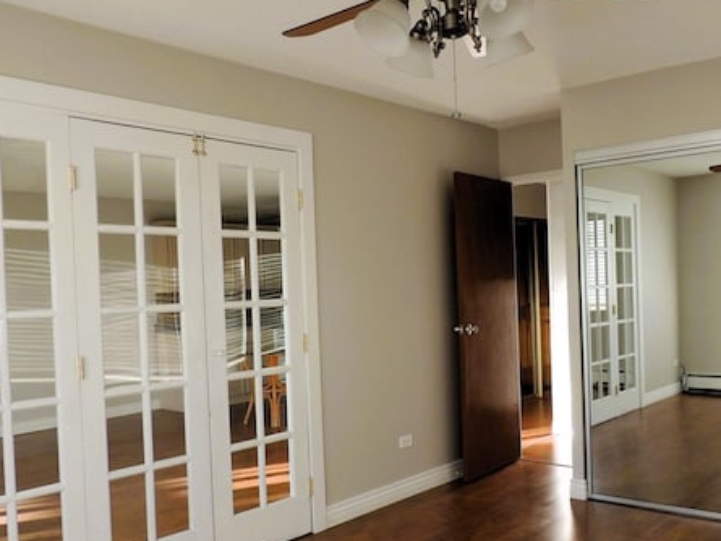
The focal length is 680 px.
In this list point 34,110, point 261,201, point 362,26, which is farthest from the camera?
point 261,201

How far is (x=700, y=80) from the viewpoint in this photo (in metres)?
3.77

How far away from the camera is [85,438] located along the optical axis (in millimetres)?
3050

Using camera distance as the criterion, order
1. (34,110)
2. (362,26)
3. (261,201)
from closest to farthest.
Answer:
(362,26) < (34,110) < (261,201)

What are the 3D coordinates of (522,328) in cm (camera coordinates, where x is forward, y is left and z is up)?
(784, -190, -67)

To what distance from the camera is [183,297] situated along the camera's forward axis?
11.2ft

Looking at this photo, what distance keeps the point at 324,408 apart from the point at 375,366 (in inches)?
18.6

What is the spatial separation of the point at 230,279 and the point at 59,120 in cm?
107

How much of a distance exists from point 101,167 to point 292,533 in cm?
216

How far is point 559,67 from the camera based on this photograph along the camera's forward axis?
3.82 metres

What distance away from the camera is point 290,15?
3079 millimetres

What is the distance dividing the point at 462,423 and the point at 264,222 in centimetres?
208

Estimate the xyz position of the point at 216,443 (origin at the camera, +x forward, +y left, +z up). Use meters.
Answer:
(3.49, 0.73, -0.88)

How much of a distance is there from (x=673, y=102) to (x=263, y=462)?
309 centimetres

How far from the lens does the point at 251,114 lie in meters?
3.76

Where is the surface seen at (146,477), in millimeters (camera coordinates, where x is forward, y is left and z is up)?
(3241, 993, -967)

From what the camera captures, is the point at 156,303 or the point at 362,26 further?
the point at 156,303

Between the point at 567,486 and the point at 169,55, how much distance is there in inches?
139

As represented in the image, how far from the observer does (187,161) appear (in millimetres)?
3469

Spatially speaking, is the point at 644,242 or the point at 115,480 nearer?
the point at 115,480

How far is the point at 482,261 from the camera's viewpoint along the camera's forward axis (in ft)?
16.1

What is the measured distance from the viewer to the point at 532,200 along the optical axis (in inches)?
292

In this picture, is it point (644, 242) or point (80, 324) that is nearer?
point (80, 324)
